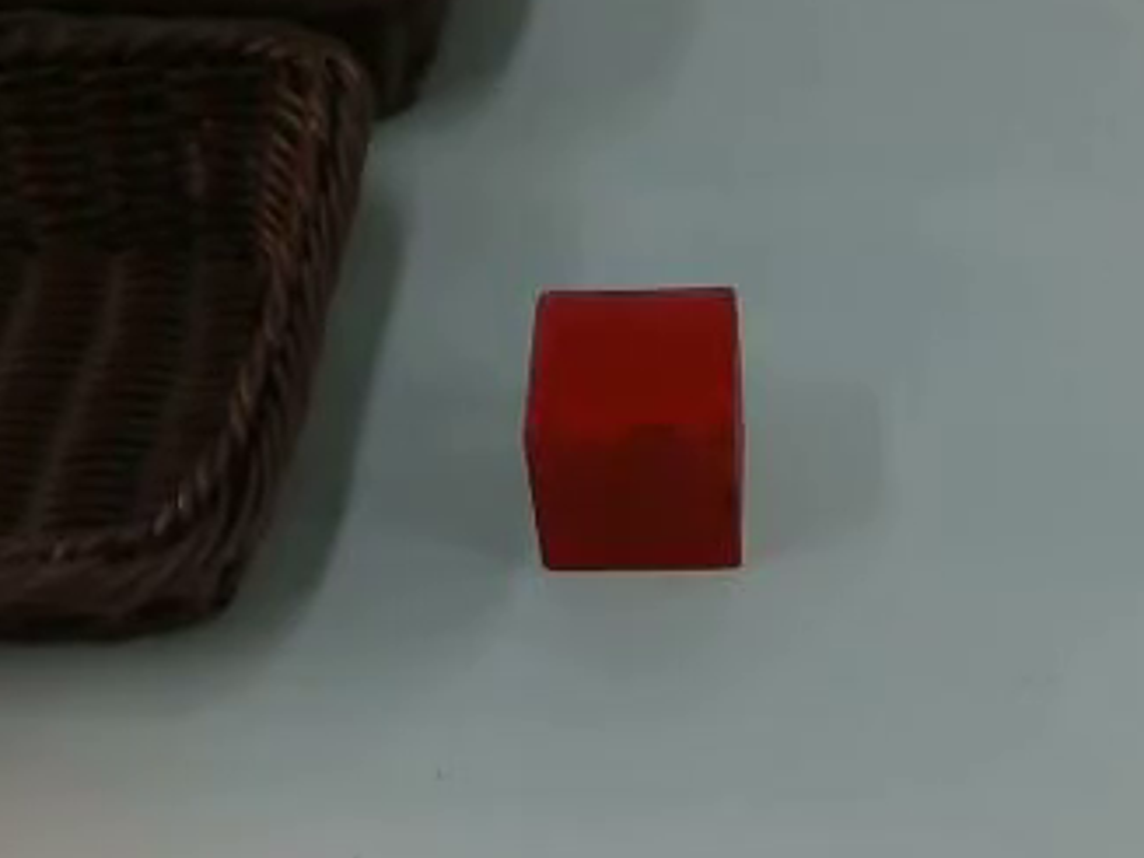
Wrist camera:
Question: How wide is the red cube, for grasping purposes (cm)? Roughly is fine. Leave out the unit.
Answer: 5

